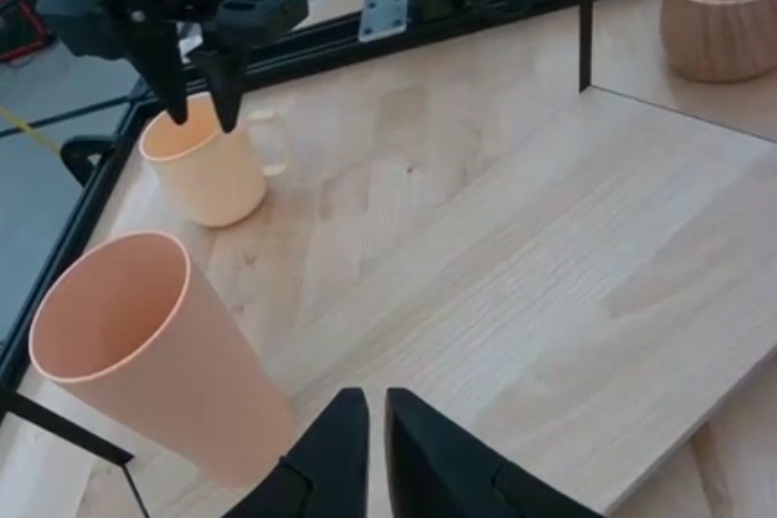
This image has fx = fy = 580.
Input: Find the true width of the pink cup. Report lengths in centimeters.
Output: ~6.7 centimetres
